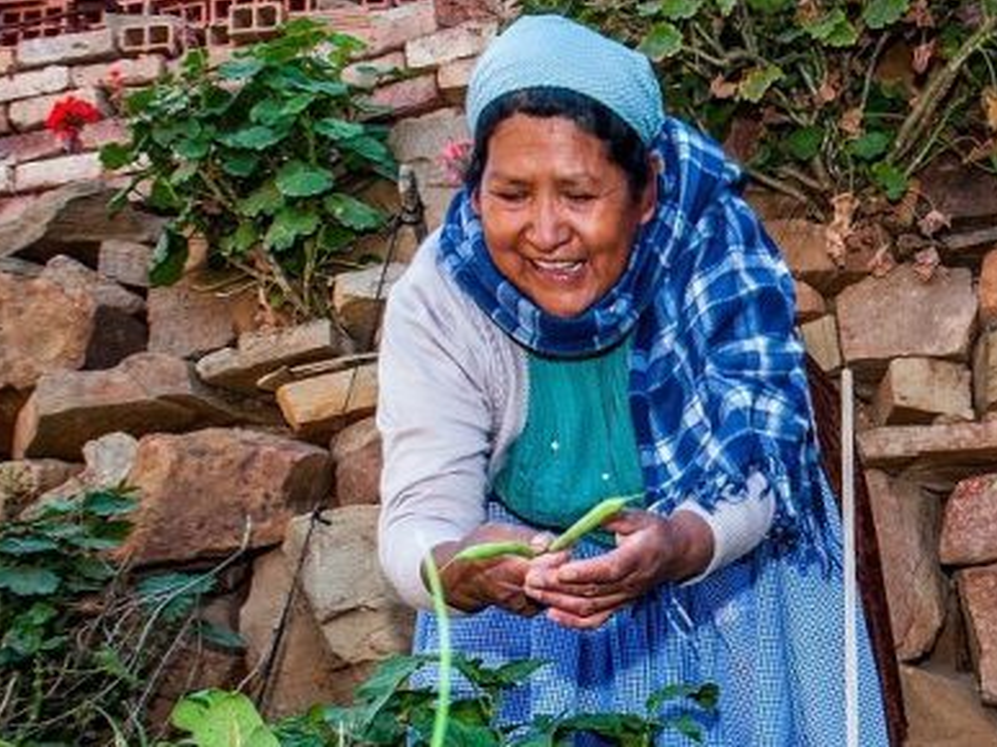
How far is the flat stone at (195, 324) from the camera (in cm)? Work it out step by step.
Endpoints: (146, 320), (255, 320)
True size: about 22.1 cm
Size in the image = 255 - 146 = 109 px
Focal length: about 1890 px
Depth = focal length * true size / size in the image = 1890 * 22.1 / 109 = 383.2 cm
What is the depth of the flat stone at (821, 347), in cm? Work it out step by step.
Endpoints: (815, 318), (833, 374)
True size: about 10.7 cm
Size in the image = sqrt((833 - 815)^2 + (374 - 318)^2) = 59 px
Depth = focal length * true size / size in the image = 1890 * 10.7 / 59 = 342.8 cm
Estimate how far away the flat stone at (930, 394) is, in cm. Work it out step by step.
Endpoints: (875, 392), (971, 392)
True size: about 17.2 cm
Size in the image = 971 - 875 = 96 px
Depth = focal length * true size / size in the image = 1890 * 17.2 / 96 = 338.6 cm
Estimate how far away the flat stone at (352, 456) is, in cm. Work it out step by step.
Endpoints: (354, 422), (360, 505)
True size: about 15.4 cm
Size in the image = sqrt((360 - 354)^2 + (505 - 422)^2) = 83 px
Depth = focal length * true size / size in the image = 1890 * 15.4 / 83 = 350.7 cm
